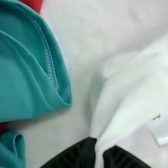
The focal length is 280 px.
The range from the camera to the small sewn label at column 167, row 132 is 171 mm.
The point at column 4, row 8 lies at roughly 186 mm from the camera.
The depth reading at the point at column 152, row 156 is 175 mm.
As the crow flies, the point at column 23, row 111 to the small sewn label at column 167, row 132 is 101 mm.
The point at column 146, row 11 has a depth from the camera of 196 mm.
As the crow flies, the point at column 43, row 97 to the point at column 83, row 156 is 86 mm.
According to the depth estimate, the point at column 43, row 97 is 196 mm from the camera.
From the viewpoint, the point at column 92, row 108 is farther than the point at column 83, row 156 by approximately 79 mm.
